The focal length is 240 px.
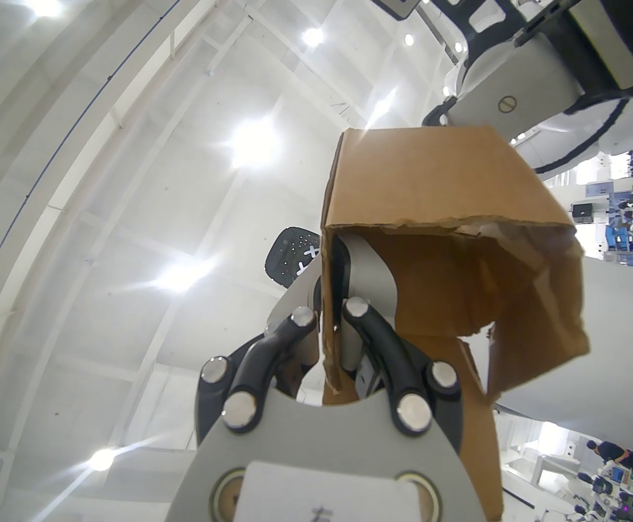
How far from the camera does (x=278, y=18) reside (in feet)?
10.936

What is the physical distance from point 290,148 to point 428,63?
290.0cm

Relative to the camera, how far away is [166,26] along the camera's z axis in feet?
9.158

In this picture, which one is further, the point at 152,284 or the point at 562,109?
the point at 152,284

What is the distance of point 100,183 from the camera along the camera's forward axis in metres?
3.147

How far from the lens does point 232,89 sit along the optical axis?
3.411 metres

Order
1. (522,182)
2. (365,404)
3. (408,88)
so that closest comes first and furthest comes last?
(365,404), (522,182), (408,88)

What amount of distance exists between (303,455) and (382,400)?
0.024 m

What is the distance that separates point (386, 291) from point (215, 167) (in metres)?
4.062

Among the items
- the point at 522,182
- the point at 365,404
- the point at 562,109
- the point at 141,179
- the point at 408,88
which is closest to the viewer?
the point at 365,404

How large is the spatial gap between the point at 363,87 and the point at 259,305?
4.067m

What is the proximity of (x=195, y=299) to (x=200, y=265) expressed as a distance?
0.606 metres

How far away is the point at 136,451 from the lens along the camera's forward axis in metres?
4.010

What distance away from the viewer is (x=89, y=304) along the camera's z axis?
3.296 meters

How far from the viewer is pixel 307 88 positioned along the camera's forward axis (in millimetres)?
3660

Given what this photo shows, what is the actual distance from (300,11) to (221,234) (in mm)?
3622

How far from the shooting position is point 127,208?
3299mm

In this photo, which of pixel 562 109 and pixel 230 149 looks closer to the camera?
pixel 562 109

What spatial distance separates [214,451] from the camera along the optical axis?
0.158 feet

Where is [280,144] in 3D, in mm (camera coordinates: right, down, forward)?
(-698, -1684, 3717)

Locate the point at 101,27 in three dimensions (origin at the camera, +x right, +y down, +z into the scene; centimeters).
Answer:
(-284.4, -279.6, 253.3)

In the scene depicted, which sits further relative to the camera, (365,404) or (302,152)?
(302,152)

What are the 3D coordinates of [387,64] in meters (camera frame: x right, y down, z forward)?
(1.039, -3.097, 3.837)
